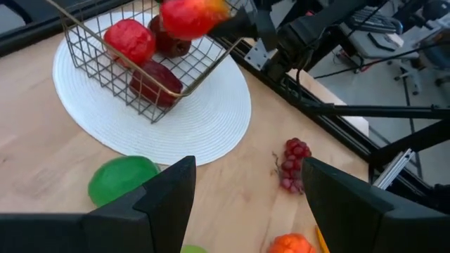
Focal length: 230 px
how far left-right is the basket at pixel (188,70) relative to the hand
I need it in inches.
3.7 inches to the left
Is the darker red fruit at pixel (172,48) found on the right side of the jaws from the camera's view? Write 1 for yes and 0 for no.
0
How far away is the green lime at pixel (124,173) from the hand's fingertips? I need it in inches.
8.4 inches
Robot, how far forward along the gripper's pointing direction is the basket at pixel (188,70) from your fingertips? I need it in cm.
39.8 centimetres
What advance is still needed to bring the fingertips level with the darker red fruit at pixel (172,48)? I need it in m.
0.354 metres
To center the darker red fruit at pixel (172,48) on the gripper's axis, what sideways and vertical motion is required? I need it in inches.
4.4 inches to the left, 2.0 inches up
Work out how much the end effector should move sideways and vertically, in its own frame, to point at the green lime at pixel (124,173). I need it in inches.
5.3 inches to the left, 3.5 inches down
